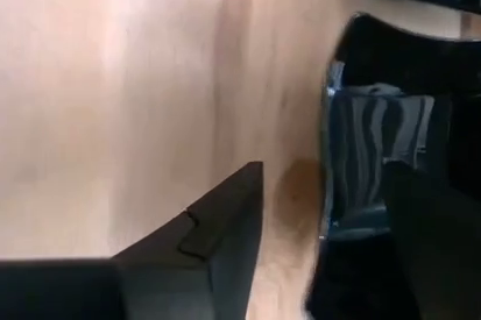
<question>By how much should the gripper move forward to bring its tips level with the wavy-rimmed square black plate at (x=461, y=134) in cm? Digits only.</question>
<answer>3.1</answer>
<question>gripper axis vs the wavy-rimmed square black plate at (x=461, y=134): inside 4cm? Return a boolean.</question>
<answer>false</answer>
